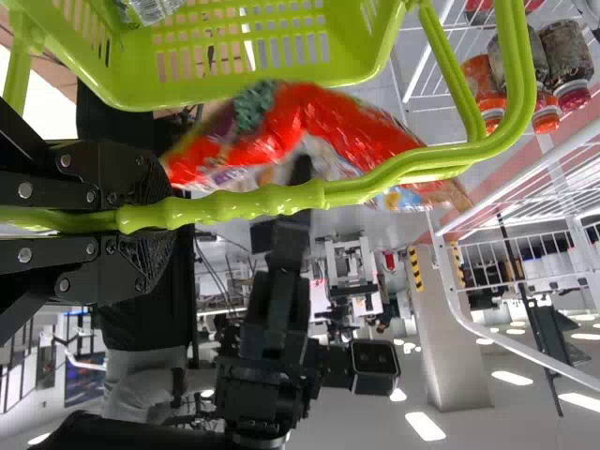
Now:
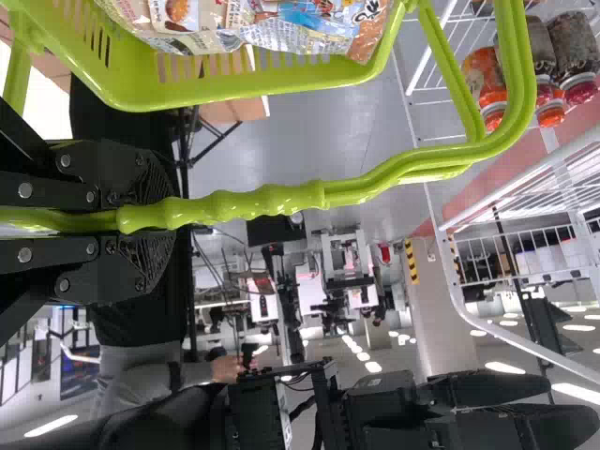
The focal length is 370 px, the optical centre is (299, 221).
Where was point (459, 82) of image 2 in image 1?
moved
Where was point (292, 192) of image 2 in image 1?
moved
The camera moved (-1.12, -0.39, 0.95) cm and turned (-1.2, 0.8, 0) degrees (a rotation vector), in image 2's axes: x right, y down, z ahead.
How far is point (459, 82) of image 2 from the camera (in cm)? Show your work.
Match in image 1: it moved, so can't triangulate
Estimated depth ~ 23.5 cm
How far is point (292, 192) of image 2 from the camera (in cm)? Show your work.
Match in image 1: it moved, so can't triangulate
Estimated depth ~ 16.6 cm
